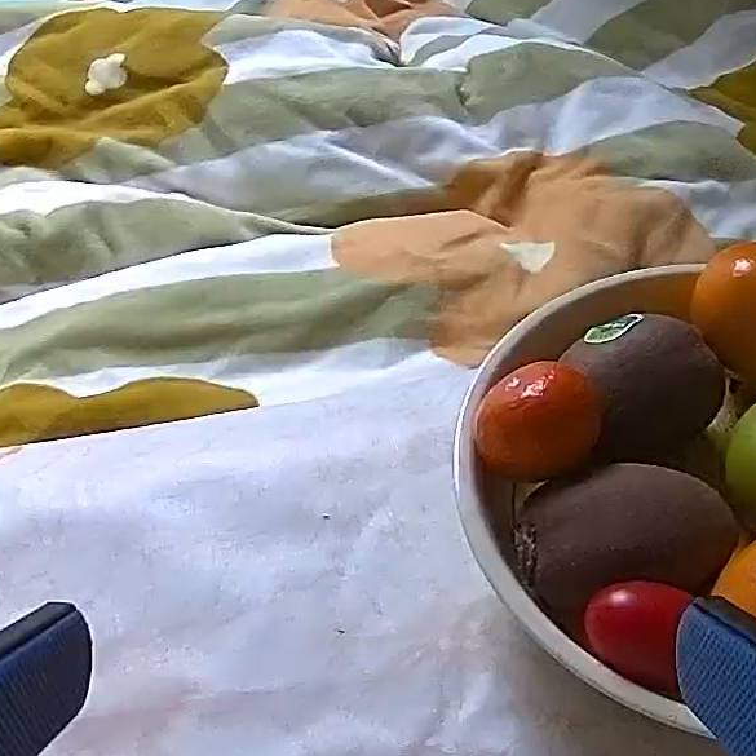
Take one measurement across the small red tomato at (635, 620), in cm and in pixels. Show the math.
Real size ≈ 2.6 cm
Opposite edges: (627, 677), (641, 581)
Apparent size = √((641 - 627)² + (677 - 581)²) = 97 px
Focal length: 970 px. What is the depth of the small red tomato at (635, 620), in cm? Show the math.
Depth = focal length · real size / apparent size = 970 · 2.6 / 97 = 26.0 cm
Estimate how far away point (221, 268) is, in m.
0.71
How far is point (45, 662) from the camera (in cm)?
12.8
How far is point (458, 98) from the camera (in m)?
0.83
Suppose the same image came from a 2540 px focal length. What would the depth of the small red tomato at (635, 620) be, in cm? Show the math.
Depth = focal length · real size / apparent size = 2540 · 2.6 / 97 = 68.1 cm
